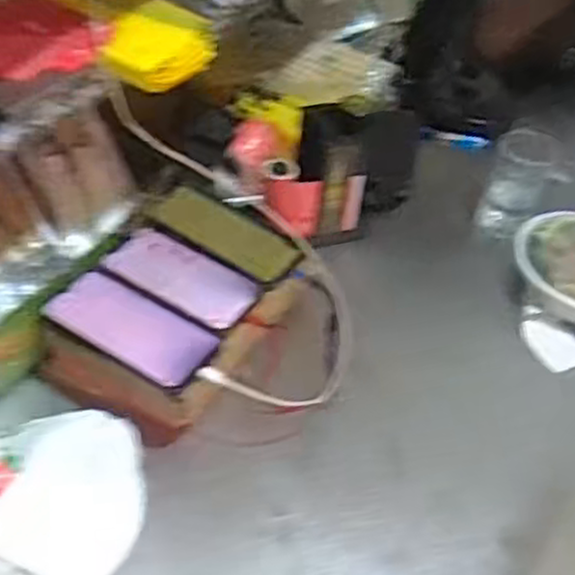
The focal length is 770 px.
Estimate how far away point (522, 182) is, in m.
0.933
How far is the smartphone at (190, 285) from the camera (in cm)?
74.8
